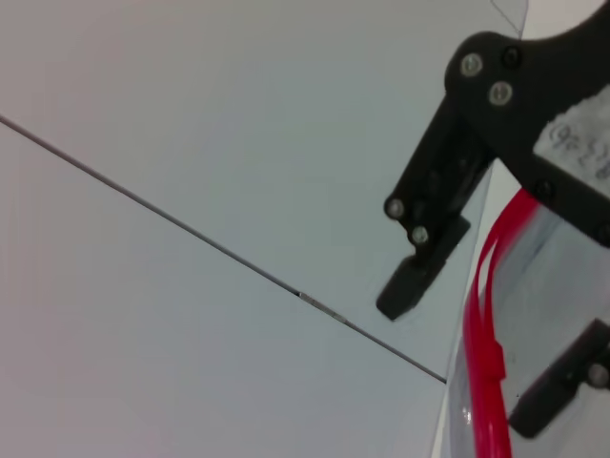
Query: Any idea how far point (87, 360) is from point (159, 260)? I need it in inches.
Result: 2.7 inches.
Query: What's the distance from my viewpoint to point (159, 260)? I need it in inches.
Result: 13.8 inches.
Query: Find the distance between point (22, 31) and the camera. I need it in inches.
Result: 12.6 inches.
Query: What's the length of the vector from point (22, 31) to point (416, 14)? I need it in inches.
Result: 13.6 inches.
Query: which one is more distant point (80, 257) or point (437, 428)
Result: Point (437, 428).
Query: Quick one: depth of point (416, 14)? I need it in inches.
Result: 21.0 inches.
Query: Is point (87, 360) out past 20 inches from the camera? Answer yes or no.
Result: No.
